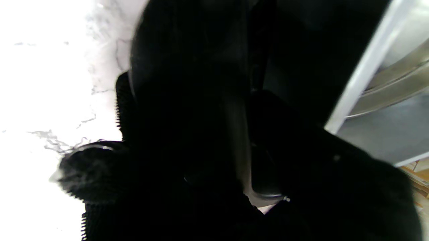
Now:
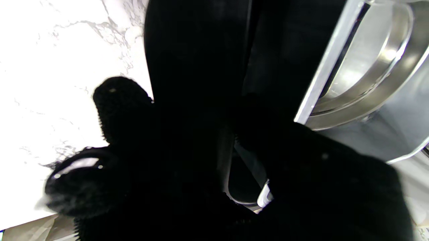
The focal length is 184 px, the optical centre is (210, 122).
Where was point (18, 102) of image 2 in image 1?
[61, 229]
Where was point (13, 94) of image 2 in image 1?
[55, 225]
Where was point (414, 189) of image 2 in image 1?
out of view
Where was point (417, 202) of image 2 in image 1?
out of view
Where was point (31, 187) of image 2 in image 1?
out of view
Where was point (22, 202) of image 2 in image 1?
out of view
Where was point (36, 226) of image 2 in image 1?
out of view
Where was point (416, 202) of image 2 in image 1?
out of view
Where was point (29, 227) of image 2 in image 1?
out of view
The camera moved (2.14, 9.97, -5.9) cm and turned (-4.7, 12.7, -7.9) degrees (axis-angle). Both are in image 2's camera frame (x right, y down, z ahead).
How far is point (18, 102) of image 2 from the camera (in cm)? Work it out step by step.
Same point in image 1: (61, 229)
Lens distortion: small
Without the rotation = (61, 229) rotated by (4.7, -12.7, 7.9) degrees = (-30, 205)
Parallax in y = 205 - 102 = 103 px
Pixels from centre = 205 - 122 = 83 px
Depth = (focal length · move down - pixels from centre · move ahead) / parallax = (184 · 9.97 - 83 · (-5.9)) / 103 = (1834.48 - (-489.7)) / 103 = 2324.18 / 103 = 22.6 cm
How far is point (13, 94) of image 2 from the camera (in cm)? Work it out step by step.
Same point in image 1: (55, 225)
Lens distortion: too large to triangulate
Depth ≈ 21.0 cm
